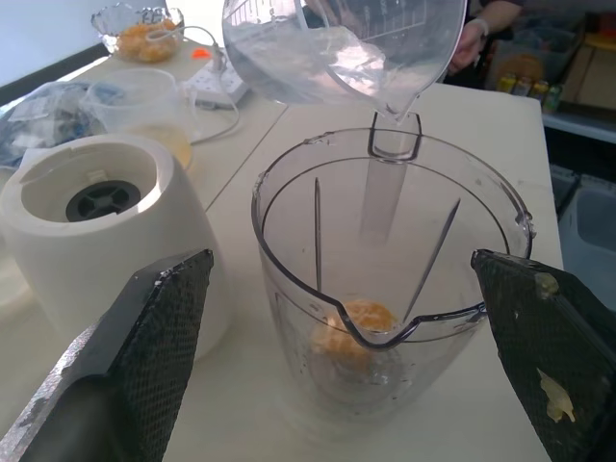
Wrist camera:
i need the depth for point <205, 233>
about 267 millimetres
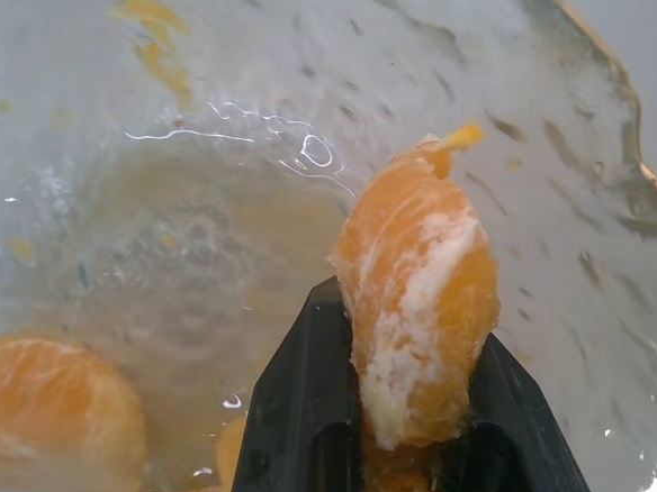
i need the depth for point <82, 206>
about 128 millimetres
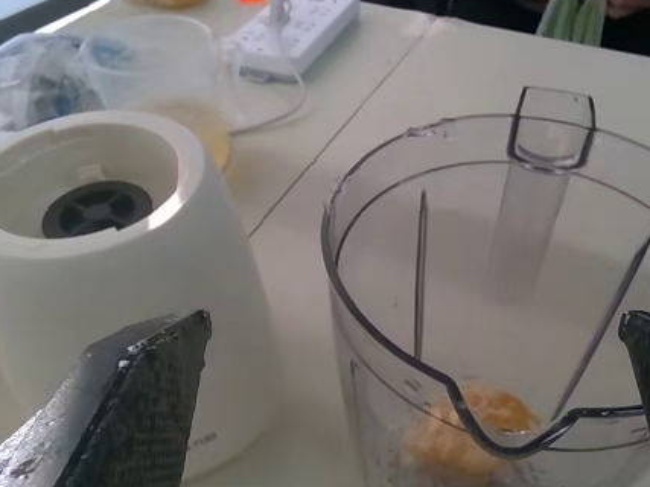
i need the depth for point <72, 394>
about 67 millimetres
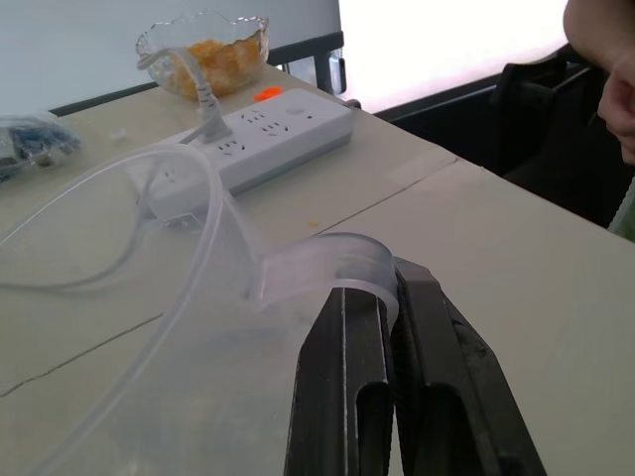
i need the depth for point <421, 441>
about 62 millimetres
